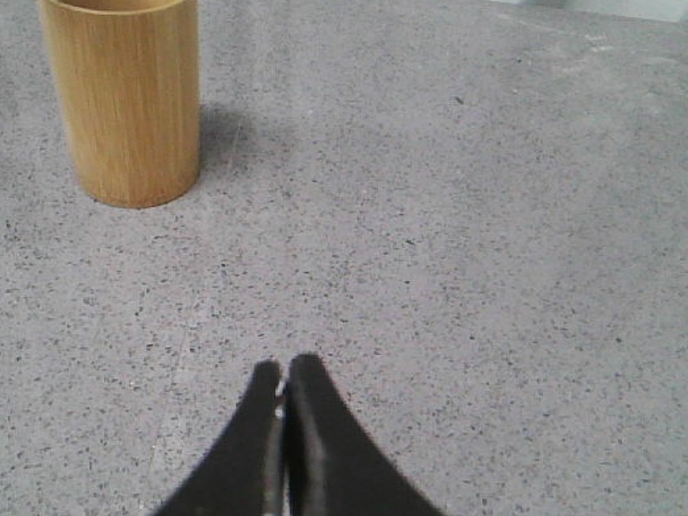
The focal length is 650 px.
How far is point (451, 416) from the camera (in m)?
0.319
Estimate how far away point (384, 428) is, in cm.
31.1
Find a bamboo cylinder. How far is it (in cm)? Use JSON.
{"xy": [100, 41], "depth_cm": 31.7}
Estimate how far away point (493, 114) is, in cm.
51.4
